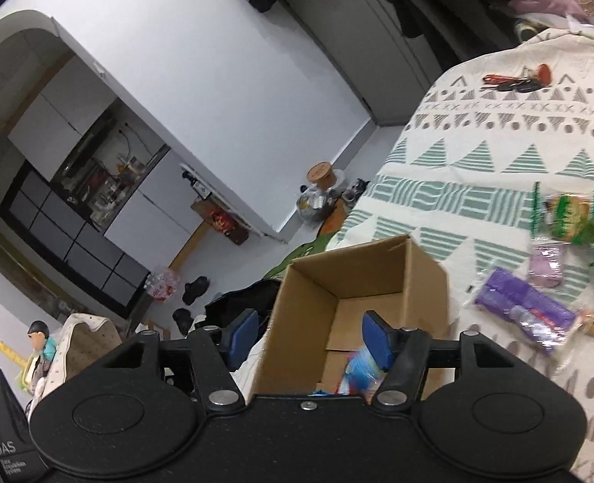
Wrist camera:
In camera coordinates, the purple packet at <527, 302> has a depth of 7 inches.
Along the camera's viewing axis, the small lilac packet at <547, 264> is 7 inches out.
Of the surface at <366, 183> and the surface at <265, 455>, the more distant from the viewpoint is the surface at <366, 183>.
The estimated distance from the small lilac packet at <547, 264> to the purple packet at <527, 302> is 2 inches.
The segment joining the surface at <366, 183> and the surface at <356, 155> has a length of 20 inches.
